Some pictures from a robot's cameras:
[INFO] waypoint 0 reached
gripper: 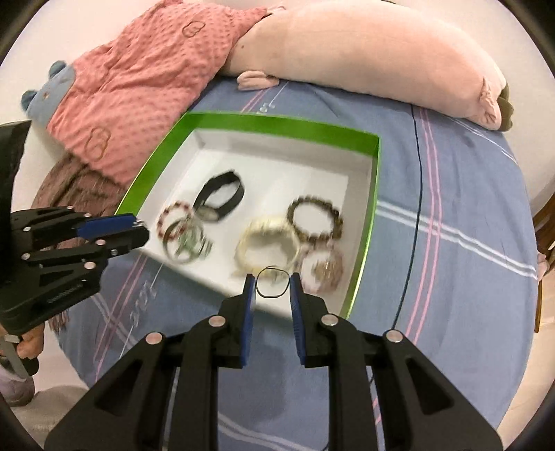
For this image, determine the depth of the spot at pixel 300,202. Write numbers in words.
twenty-six centimetres

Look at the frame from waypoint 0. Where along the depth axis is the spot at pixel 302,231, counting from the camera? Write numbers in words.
twenty-four centimetres

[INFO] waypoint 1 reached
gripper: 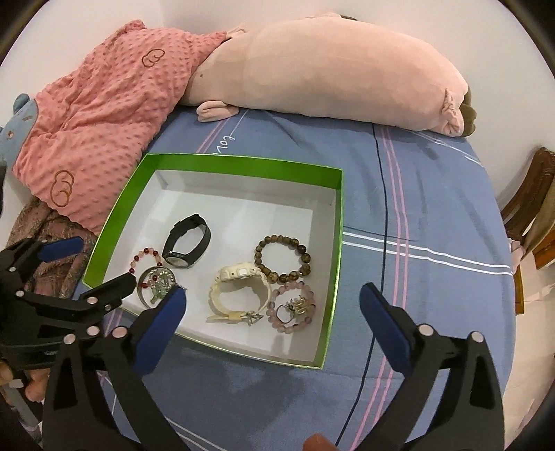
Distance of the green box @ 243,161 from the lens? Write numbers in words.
twenty-five centimetres

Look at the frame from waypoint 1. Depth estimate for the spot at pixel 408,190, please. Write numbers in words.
thirty centimetres

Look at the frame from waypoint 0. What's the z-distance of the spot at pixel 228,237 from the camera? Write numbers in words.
twenty-six centimetres

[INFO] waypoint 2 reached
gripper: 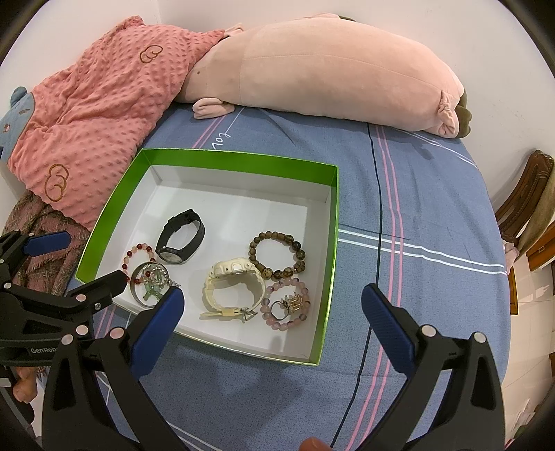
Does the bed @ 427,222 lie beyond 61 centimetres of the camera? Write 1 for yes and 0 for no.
0

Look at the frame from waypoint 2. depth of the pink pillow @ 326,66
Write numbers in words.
twenty-nine centimetres

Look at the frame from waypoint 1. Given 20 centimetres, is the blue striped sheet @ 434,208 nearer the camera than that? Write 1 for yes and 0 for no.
0

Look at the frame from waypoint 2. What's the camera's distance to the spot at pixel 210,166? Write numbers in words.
twenty-seven centimetres

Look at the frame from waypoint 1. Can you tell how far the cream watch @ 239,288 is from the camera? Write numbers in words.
twenty-four centimetres

